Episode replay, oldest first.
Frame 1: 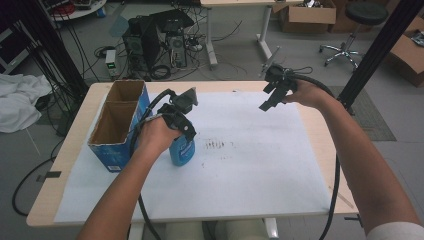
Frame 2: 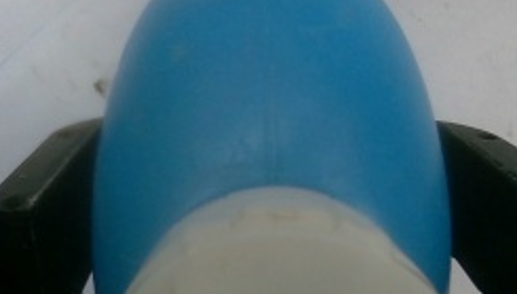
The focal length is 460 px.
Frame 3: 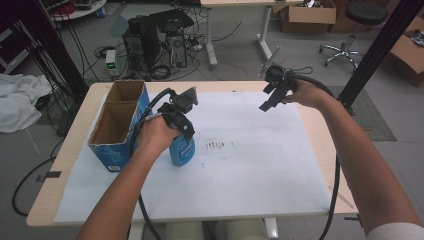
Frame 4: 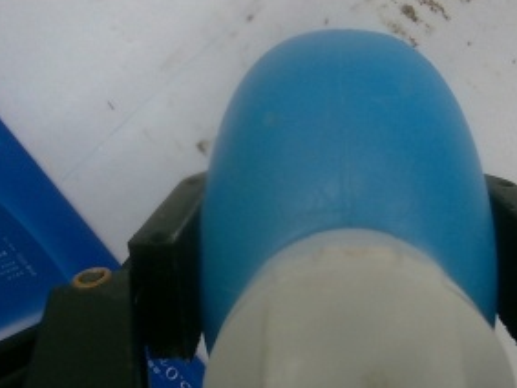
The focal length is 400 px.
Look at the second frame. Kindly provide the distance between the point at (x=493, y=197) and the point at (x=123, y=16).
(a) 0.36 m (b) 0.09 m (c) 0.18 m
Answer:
(c) 0.18 m
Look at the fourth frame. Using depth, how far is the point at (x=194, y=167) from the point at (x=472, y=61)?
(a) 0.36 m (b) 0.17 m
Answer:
(b) 0.17 m
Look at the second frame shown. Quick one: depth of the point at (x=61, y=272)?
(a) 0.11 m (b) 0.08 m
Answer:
(b) 0.08 m
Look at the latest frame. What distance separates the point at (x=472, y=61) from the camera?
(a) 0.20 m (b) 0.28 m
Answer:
(a) 0.20 m
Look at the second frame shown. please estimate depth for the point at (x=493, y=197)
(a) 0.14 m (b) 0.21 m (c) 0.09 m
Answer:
(c) 0.09 m
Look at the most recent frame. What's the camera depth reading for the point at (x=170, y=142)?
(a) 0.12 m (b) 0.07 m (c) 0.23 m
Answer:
(c) 0.23 m
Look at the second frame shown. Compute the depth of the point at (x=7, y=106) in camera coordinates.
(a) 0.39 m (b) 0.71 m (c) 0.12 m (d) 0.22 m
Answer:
(d) 0.22 m
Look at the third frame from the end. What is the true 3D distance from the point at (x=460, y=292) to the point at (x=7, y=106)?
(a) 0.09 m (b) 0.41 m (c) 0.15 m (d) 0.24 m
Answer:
(d) 0.24 m
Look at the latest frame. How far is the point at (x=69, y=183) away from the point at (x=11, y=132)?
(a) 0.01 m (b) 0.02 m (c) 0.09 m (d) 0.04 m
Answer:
(d) 0.04 m
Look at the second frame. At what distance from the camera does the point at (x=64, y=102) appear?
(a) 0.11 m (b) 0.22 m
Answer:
(b) 0.22 m
